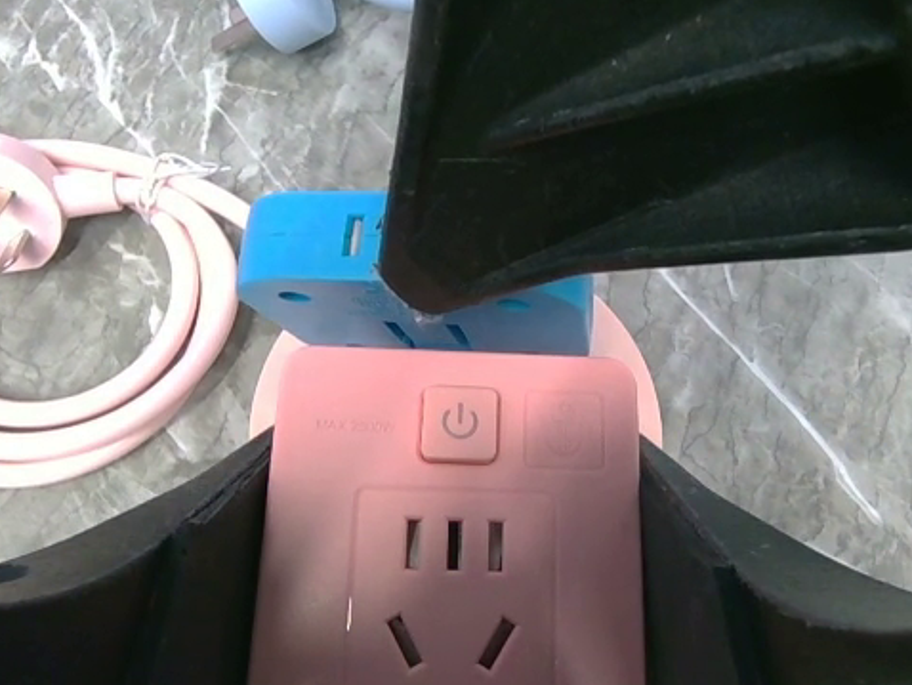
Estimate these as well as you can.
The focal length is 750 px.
How far away along the pointing direction is the plug at (313,266) from the gripper fingertips, in m? Just the number. Answer: 0.009
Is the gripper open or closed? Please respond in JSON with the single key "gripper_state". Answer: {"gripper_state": "open"}
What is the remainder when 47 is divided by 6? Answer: The remainder when 47 is divided by 6 is 5.
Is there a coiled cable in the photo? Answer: Yes, there is.
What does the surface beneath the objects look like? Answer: The surface is grey with a marble-like pattern of white veins.
Q: lateral offset of the plug at (313,266) from the end effector's fingertips. Answer in m. Answer: left by 0.024
